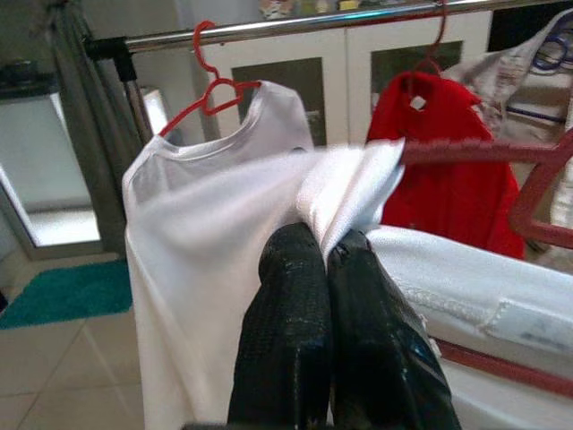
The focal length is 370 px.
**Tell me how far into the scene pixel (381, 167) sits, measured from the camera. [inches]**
4 inches.

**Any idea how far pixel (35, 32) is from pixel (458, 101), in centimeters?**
128 centimeters.

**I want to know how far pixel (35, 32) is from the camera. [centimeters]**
112 centimeters.

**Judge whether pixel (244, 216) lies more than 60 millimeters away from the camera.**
Yes.

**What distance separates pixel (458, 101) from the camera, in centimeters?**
46 centimeters.

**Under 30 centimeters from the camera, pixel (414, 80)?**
No.

